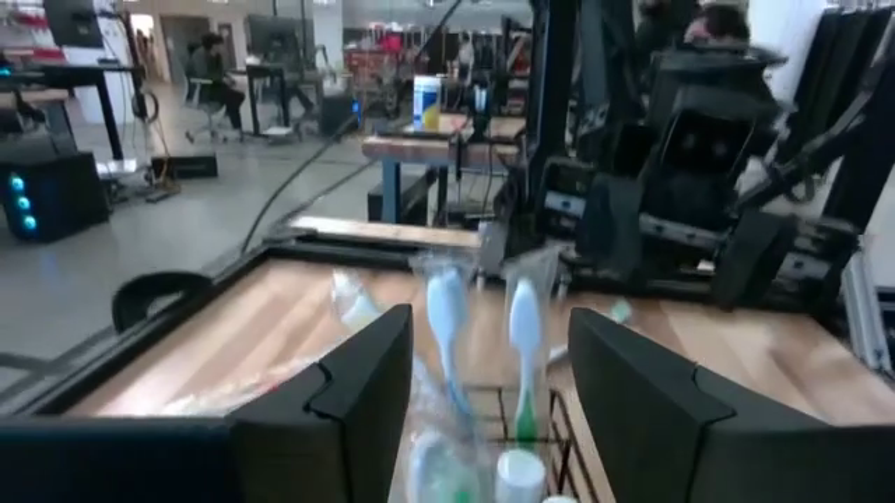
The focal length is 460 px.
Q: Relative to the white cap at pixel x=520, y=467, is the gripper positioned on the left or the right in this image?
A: left
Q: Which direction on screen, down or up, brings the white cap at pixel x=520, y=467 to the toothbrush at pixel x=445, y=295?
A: up
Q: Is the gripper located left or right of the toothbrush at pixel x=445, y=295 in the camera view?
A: right
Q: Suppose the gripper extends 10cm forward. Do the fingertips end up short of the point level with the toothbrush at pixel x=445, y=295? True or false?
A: false
